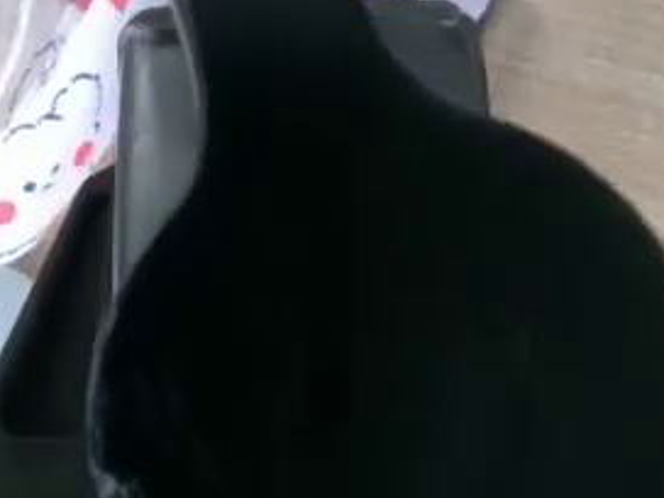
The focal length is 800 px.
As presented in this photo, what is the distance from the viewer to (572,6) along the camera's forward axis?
1.067 feet

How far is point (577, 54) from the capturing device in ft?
1.060

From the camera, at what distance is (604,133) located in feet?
1.043

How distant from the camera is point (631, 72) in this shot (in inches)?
12.41

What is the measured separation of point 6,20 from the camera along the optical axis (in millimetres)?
464

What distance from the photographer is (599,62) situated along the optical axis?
1.049 feet

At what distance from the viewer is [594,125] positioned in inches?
12.57
